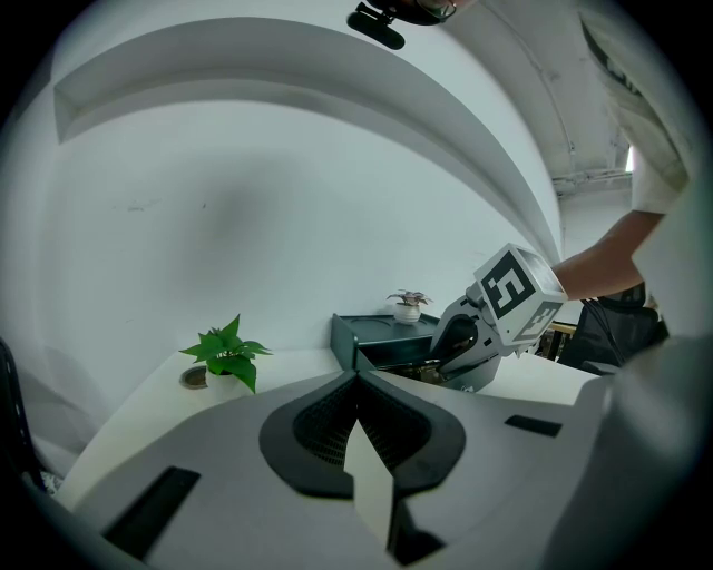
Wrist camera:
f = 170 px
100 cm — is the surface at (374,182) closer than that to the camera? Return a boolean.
true
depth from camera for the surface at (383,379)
Depth: 9.4 cm.
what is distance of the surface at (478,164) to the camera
Somewhere near 57.2 cm.
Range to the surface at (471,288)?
The depth is 19.0 cm.
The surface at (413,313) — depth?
Depth: 34.7 cm.
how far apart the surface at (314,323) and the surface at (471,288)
29.8 cm
